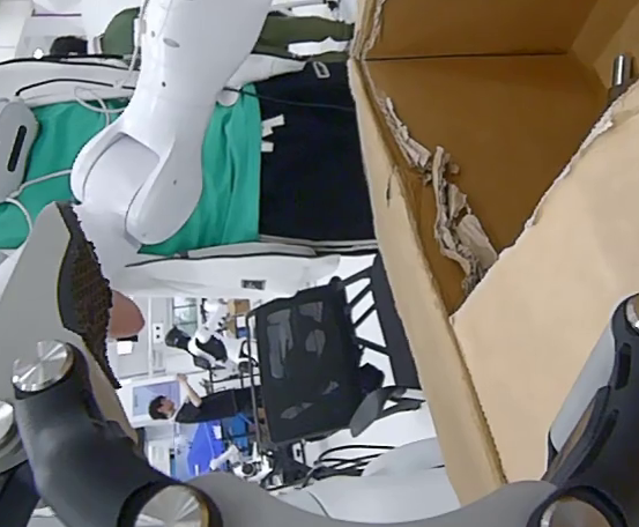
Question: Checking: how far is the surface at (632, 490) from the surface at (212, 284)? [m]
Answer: Around 0.801 metres.

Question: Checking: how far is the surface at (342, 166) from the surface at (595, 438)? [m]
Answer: Around 0.841 metres.

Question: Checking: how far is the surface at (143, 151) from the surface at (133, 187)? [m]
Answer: Around 0.040 metres.

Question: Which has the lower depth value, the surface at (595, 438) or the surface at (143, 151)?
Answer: The surface at (595, 438).

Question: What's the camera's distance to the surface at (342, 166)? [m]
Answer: Around 0.892 metres.

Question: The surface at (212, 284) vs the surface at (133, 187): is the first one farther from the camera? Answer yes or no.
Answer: Yes.

